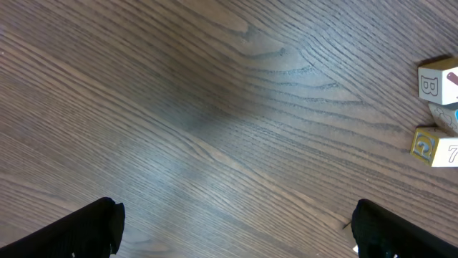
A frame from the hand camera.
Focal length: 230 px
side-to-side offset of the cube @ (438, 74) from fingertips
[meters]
right by 0.174 m
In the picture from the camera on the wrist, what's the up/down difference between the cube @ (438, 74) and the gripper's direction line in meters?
up by 0.029 m
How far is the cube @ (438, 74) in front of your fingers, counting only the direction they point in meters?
0.123 m
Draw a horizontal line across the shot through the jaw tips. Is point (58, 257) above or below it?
below
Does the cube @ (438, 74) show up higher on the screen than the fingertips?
yes
